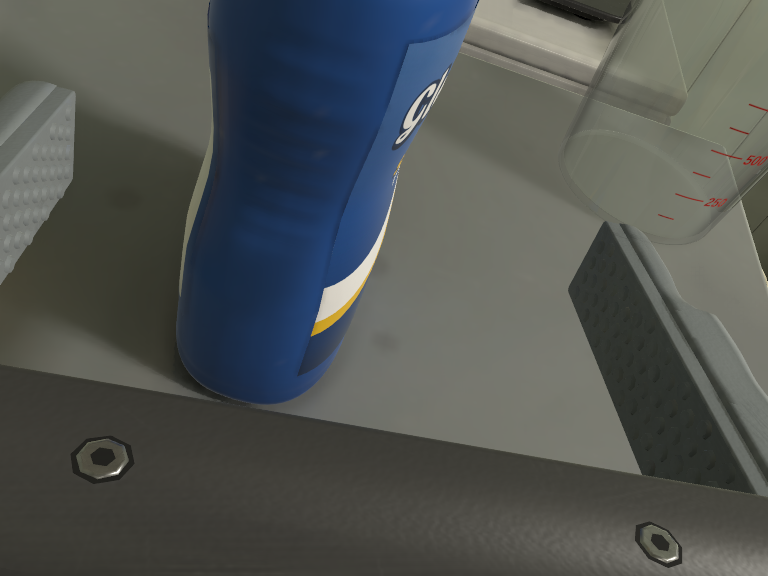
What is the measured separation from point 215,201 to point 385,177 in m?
0.05

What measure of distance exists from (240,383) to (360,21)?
5.51 inches

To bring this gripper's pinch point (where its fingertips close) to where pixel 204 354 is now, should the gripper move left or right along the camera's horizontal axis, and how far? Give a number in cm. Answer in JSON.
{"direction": "left", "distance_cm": 5.3}

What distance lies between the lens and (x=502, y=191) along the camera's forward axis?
1.281 feet

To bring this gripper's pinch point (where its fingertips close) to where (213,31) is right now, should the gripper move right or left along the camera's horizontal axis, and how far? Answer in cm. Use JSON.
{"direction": "left", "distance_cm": 3.2}

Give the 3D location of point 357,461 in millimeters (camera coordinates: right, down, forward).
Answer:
(-2, 16, 65)

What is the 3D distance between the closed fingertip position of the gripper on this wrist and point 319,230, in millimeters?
51

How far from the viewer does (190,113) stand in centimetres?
36.0

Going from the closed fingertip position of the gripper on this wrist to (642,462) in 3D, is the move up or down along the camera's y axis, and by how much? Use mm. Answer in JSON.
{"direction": "down", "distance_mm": 49}

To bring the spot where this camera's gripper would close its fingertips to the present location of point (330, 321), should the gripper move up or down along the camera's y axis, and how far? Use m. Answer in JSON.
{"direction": "down", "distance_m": 0.030}

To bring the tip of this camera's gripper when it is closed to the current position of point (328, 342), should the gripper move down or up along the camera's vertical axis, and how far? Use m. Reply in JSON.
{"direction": "down", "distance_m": 0.037}

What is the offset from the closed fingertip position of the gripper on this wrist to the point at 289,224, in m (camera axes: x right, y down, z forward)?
(-0.019, 0.001, 0.048)

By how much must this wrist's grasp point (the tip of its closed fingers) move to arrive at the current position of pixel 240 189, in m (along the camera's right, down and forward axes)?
(-0.031, -0.008, 0.044)

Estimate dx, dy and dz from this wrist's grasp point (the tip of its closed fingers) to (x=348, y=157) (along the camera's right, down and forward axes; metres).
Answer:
(-0.001, -0.014, 0.026)

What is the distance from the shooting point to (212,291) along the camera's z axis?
21.8 centimetres

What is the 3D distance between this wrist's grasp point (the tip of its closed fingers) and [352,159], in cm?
3.0

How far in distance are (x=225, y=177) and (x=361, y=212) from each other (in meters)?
0.04

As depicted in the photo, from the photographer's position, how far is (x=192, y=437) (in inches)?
2.43

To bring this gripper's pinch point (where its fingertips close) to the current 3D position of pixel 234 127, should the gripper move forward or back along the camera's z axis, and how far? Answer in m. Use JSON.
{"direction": "forward", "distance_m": 0.028}

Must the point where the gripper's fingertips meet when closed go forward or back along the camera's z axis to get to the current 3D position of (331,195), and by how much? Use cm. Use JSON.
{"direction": "forward", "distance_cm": 3.9}
